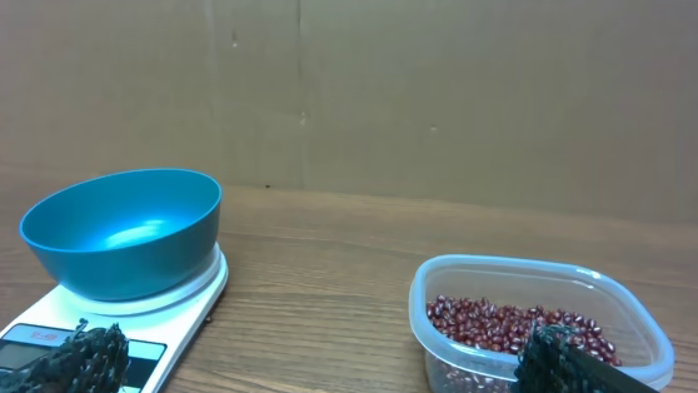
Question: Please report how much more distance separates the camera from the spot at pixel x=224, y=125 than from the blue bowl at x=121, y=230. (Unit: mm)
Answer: 213 millimetres more distance.

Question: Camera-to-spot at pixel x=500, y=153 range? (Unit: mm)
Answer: Close to 581 millimetres.

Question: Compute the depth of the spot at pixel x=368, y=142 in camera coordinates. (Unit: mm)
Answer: Around 605 millimetres.

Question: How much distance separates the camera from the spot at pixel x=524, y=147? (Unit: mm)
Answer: Roughly 573 millimetres from the viewpoint.

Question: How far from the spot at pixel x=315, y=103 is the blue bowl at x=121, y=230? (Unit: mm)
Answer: It's about 314 millimetres.

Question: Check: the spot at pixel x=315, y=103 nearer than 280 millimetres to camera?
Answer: no

